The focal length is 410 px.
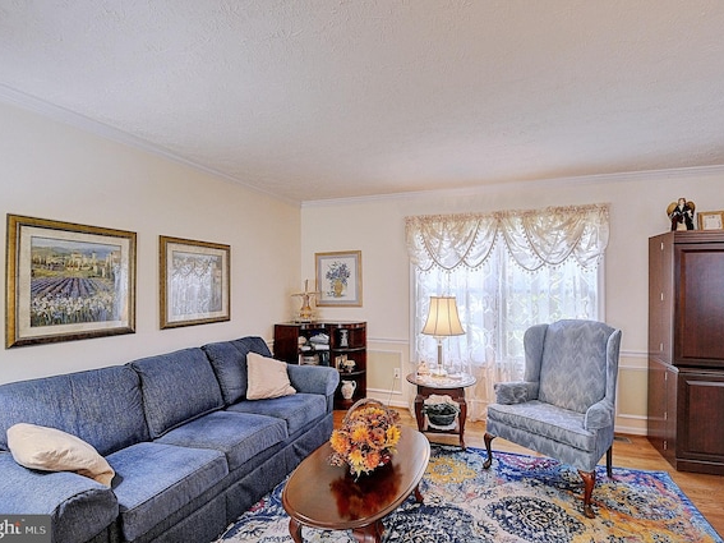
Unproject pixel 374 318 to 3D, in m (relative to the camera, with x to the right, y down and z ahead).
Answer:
(0.15, 0.55, 4.83)

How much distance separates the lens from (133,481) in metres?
2.05

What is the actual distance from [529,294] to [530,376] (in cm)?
101

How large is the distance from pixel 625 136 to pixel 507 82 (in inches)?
52.1

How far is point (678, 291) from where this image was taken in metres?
3.20

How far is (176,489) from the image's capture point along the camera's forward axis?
207 centimetres

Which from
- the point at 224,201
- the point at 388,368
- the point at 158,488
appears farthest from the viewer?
the point at 388,368

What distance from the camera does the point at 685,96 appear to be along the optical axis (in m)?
2.25

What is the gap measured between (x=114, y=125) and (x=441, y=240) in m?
3.05

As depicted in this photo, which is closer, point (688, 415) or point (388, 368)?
point (688, 415)

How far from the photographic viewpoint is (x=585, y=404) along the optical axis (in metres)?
3.01

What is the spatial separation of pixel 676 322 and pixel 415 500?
2.45m

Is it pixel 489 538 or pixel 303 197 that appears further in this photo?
pixel 303 197

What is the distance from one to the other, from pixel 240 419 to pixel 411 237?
2.59 m

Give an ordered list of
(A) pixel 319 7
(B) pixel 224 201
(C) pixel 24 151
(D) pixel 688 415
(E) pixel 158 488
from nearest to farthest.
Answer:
1. (A) pixel 319 7
2. (E) pixel 158 488
3. (C) pixel 24 151
4. (D) pixel 688 415
5. (B) pixel 224 201

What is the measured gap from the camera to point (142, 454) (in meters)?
2.37

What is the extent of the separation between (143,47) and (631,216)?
159 inches

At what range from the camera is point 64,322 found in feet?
8.50

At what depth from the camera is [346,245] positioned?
496 centimetres

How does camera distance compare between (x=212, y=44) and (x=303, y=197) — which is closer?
(x=212, y=44)

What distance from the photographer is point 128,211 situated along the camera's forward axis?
301cm

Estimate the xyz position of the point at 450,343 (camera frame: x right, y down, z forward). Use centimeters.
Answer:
(95, 77, 440)

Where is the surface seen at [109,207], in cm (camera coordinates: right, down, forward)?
(-173, -44, 288)
